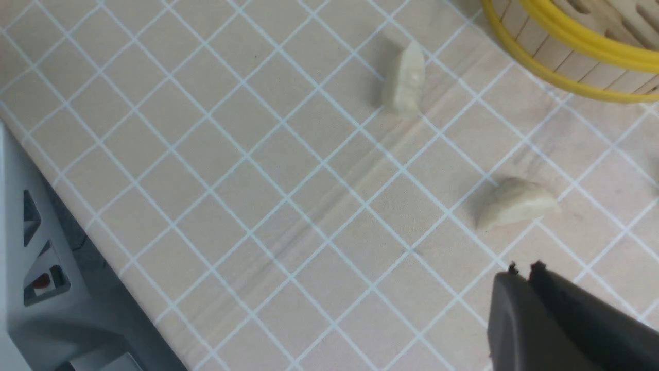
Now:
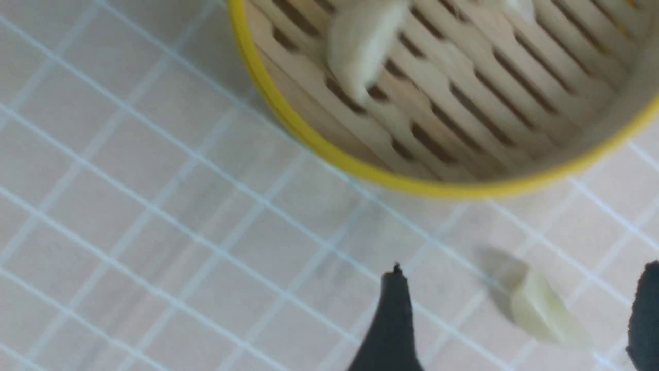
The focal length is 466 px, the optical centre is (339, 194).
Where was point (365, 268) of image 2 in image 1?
[552, 163]
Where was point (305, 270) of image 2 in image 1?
[502, 155]
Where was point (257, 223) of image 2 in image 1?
[469, 113]
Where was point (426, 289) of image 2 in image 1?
[604, 187]
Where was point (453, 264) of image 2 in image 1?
[631, 169]
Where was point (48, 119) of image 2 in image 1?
[339, 25]
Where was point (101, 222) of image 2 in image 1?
[356, 97]
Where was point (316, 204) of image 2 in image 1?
[518, 106]
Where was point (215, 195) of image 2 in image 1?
[442, 88]
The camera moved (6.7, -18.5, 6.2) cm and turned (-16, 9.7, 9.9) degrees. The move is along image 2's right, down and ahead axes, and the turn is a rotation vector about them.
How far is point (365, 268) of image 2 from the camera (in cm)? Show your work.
Same point in image 1: (552, 163)
Lens distortion: small
With the camera's turn undone = (552, 163) rotated by (16, -9.7, -9.9) degrees = (454, 2)
Parallax in y = 2 - 268 = -266 px
Pixels from centre = 2 - 194 = -192 px
Depth = (focal length * move down - pixels from centre * move ahead) / parallax = (466 * (-18.5) - (-192) * 6.2) / (-266) = (-8621 - (-1190.4)) / (-266) = -7430.6 / (-266) = 27.9 cm
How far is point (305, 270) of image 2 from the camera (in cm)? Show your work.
Same point in image 1: (502, 155)
Lens distortion: small
With the camera's turn undone = (502, 155) rotated by (16, -9.7, -9.9) degrees = (405, 0)
Parallax in y = 0 - 270 = -270 px
Pixels from centre = 0 - 194 = -194 px
Depth = (focal length * move down - pixels from centre * move ahead) / parallax = (466 * (-18.5) - (-194) * 6.2) / (-270) = (-8621 - (-1202.8)) / (-270) = -7418.2 / (-270) = 27.5 cm
